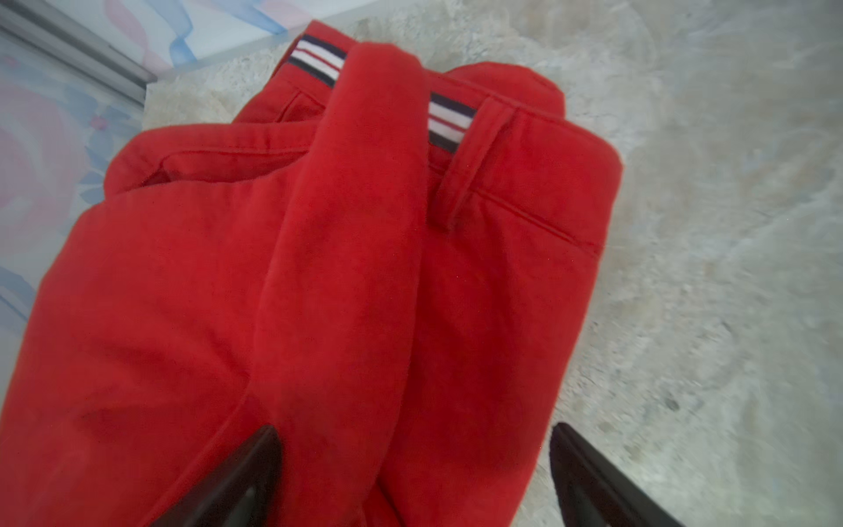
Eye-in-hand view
> Report the horizontal and vertical correction that brings the gripper in line with the cloth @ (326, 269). Give it in millimeters.
Left 28 mm and up 44 mm
> Report the depth value at the cloth. Give it in millimeters.
98 mm
